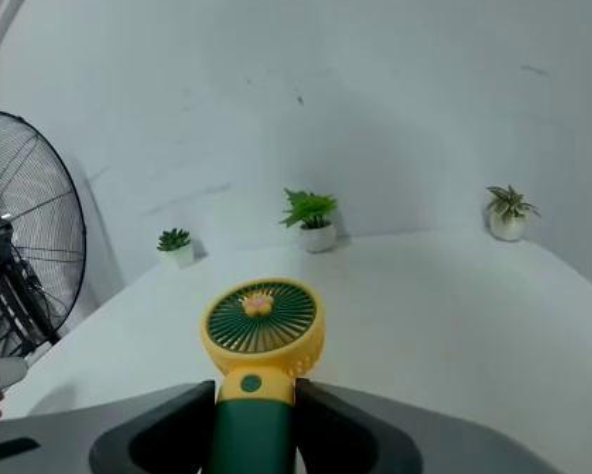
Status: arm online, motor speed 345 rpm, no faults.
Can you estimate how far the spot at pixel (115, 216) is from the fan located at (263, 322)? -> 59.3 cm
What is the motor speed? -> 345 rpm
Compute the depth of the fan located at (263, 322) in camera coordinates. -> 10.6 cm
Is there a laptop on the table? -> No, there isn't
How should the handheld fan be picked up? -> By its handle
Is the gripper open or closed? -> The gripper is closed around the handle of a small fan.
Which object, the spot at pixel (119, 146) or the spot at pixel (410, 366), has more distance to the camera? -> the spot at pixel (119, 146)
